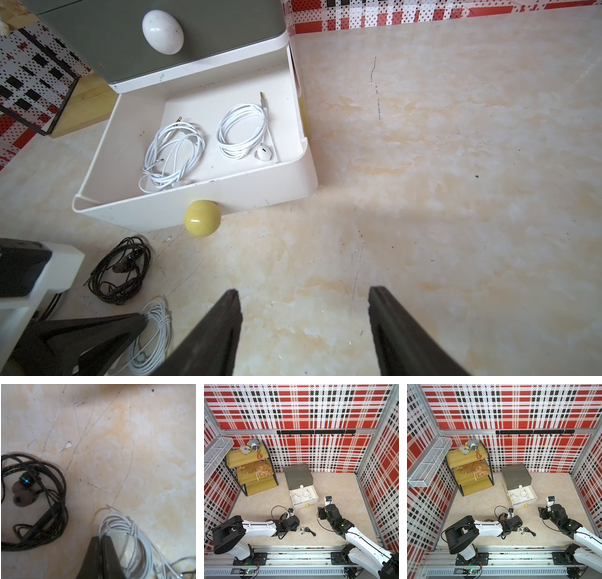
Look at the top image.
**Hand frame: the drawer seen at <260, 192>'s up/down offset from the tool axis? (in m) Digits only. Count down as positive.**
-0.003

**Relative to my fingertips, how far to the side is the drawer seen at <260, 192>? (in m) Digits only. Count left as positive.**
+0.037

**Approach-axis distance from fingertips to the drawer seen at <260, 192>, please. (in m) Digits only.**
0.094

